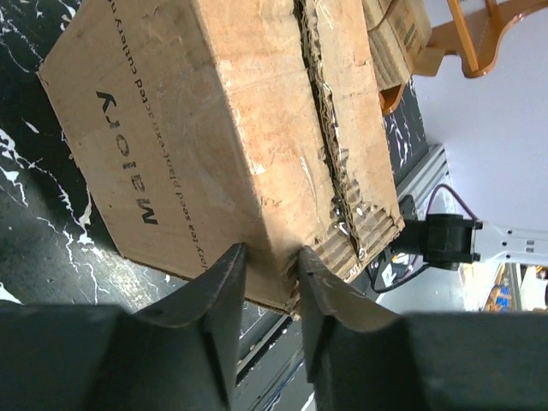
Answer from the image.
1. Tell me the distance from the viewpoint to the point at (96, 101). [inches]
7.7 inches
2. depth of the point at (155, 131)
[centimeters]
15.9 centimeters
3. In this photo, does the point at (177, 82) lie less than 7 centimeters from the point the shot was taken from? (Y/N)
N
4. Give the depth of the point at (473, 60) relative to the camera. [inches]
18.2 inches
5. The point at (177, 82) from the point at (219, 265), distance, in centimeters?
7.4 centimeters
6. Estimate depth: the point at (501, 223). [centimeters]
83.7 centimeters
